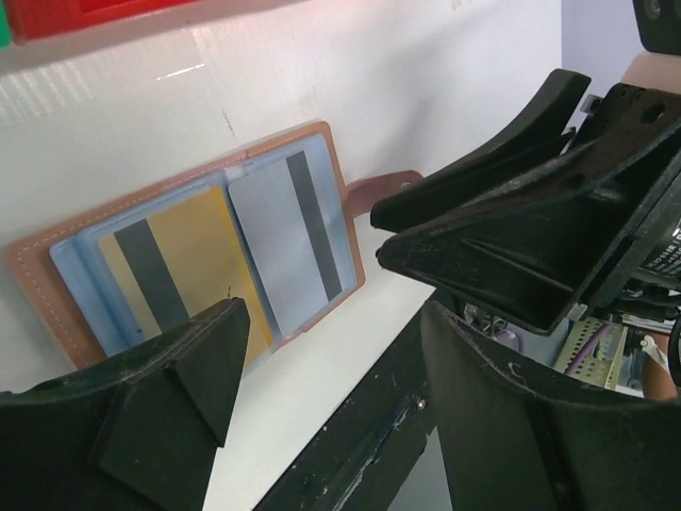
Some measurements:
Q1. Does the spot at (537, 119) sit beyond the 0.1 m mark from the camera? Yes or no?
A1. Yes

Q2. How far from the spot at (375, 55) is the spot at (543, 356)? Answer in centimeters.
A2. About 58.3 cm apart.

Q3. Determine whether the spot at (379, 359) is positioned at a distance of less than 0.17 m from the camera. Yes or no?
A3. No

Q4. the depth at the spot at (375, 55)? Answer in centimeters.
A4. 25.4 cm or so.

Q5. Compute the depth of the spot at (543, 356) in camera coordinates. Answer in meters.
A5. Somewhere near 0.667 m.

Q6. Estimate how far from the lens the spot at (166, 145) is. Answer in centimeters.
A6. About 16.6 cm from the camera.

